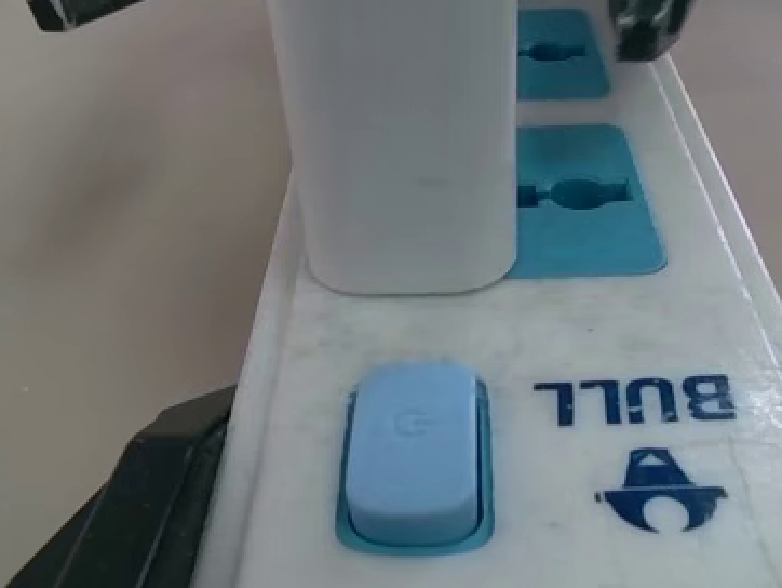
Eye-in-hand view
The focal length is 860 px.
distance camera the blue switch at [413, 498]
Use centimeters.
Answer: 6.6
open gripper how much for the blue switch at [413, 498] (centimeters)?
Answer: 1.2
